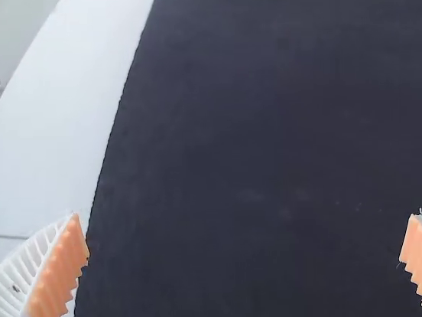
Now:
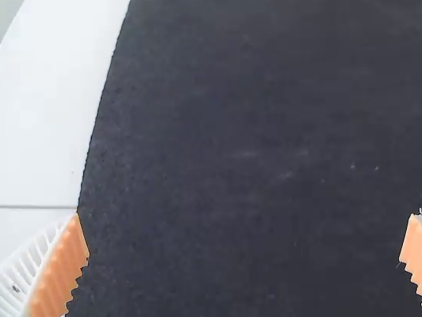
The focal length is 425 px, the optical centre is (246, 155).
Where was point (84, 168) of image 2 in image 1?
[92, 205]
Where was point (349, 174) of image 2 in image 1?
[344, 214]
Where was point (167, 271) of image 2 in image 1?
[170, 302]
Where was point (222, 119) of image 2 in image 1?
[224, 164]
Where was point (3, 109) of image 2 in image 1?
[12, 145]
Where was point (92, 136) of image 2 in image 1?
[99, 176]
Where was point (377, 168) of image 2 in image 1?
[370, 208]
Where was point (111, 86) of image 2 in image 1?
[118, 129]
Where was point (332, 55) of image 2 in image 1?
[329, 104]
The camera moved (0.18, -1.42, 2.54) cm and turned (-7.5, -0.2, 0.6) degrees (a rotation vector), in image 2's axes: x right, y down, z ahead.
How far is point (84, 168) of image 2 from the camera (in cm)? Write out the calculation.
Match in image 1: (92, 205)
Lens distortion: too large to triangulate
Estimated depth ≈ 43.7 cm
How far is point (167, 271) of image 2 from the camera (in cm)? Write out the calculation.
Match in image 1: (170, 302)
Lens distortion: too large to triangulate
Estimated depth ≈ 37.0 cm
